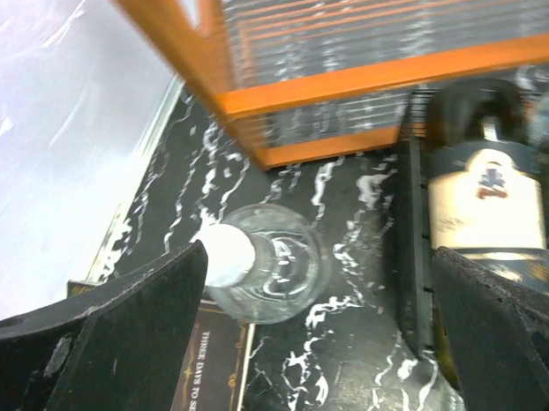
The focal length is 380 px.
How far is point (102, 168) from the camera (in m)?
0.443
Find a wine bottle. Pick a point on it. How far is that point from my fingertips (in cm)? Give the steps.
Where the fingertips would meet: pixel (316, 248), depth ≈ 14.9 cm
Wine bottle: pixel (484, 186), depth ≈ 24.0 cm
Forward = object depth − fingertip depth = 24.0 − 14.9 = 9.1 cm
Right of the fingertips ≈ 10.5 cm
Down from the fingertips ≈ -2.8 cm
Total distance = √(forward² + right² + down²) = √(9.1² + 10.5² + (-2.8)²) = 14.2 cm
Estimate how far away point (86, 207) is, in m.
0.439
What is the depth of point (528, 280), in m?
0.230
